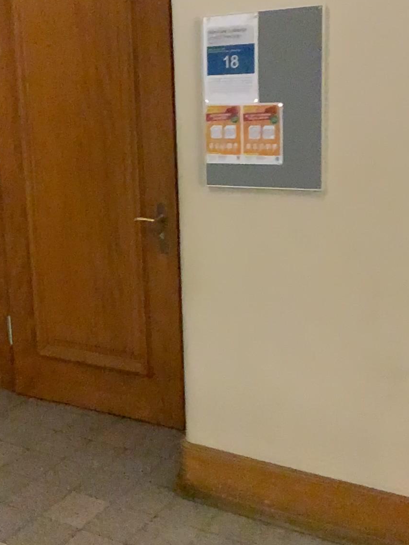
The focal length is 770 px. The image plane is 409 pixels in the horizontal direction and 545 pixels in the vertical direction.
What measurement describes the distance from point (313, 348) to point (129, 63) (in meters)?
1.53

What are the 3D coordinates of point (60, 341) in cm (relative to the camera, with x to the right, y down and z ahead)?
(-73, 35, 390)

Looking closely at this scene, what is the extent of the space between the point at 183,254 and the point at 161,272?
2.21 feet

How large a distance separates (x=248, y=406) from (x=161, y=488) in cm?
55

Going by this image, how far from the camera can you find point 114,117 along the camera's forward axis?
3447mm

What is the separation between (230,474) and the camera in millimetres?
2961

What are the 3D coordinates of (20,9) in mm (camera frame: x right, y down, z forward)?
(-875, -1254, 3549)

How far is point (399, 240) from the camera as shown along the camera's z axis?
2.46 metres

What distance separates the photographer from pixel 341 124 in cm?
247

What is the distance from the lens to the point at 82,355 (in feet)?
12.7

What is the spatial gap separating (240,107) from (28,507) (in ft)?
5.64

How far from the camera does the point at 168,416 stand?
3.67 meters

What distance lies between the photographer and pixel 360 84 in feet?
7.90

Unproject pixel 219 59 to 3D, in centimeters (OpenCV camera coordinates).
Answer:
(5, -73, 260)

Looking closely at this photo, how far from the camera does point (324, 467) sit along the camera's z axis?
2.79m

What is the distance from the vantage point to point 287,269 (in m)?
2.68
